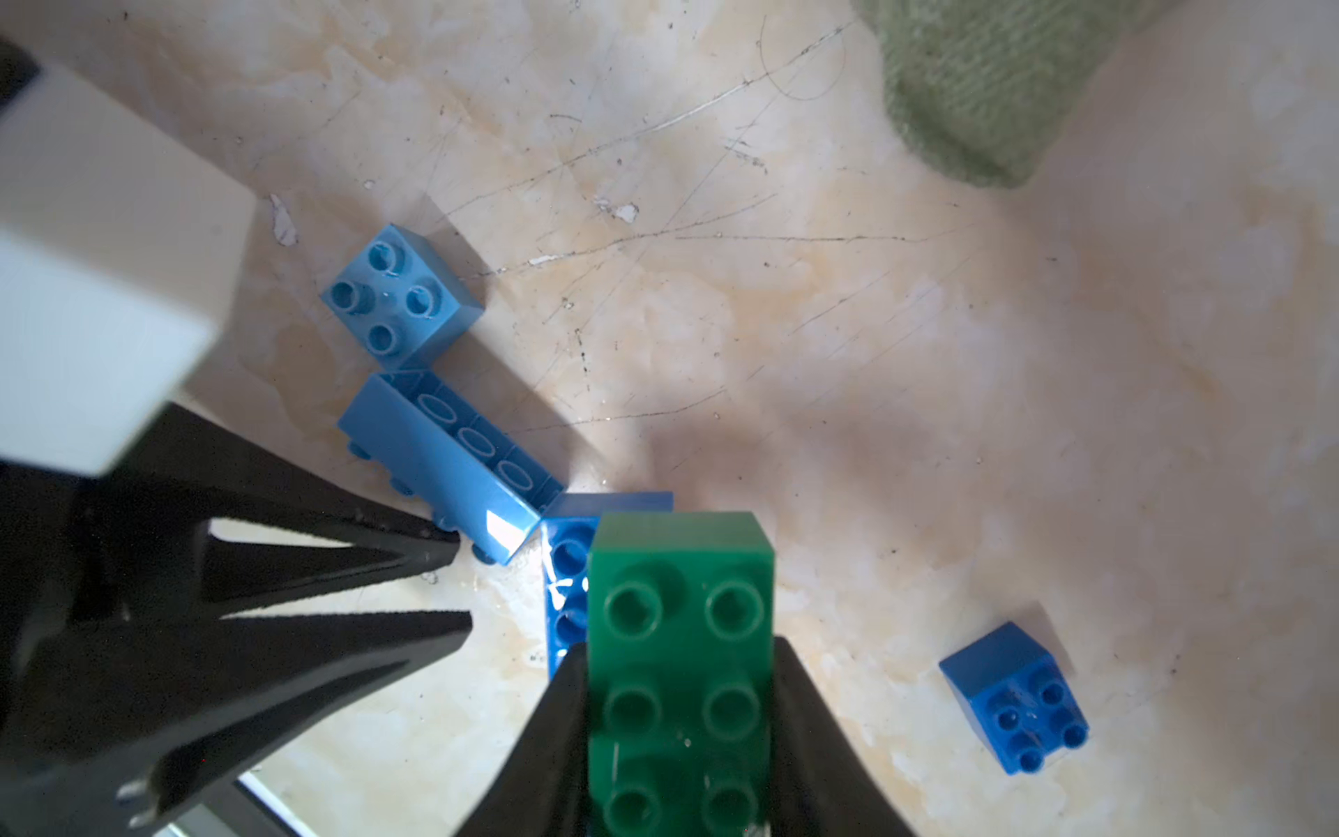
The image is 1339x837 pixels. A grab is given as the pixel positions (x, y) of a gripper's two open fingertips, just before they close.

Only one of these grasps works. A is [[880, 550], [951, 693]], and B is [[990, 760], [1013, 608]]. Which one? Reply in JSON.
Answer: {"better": "B", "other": "finger_hits_object"}

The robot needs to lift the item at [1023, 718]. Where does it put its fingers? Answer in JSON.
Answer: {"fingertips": [[935, 725], [1066, 648]]}

